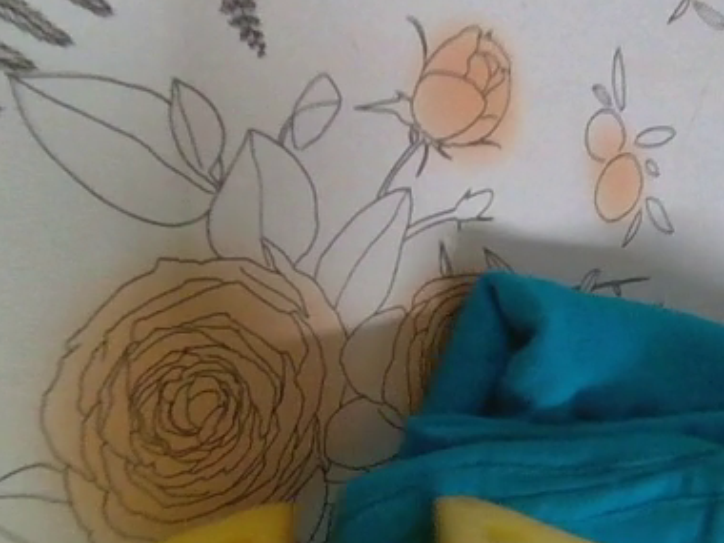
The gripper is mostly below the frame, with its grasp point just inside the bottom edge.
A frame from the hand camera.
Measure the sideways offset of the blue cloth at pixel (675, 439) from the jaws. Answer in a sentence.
It comes to 43 millimeters right.
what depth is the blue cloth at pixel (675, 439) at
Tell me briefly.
102 millimeters, roughly.
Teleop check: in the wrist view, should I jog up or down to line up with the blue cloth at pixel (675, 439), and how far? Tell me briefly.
Estimate: 6 millimeters up.
